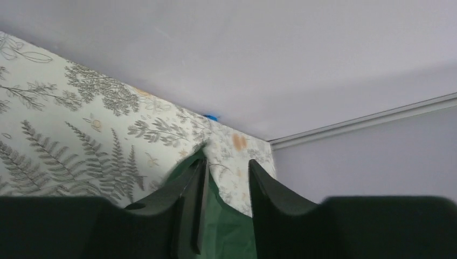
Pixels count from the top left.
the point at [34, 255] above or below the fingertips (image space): below
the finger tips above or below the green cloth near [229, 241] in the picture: above
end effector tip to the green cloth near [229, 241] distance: 25.9 cm
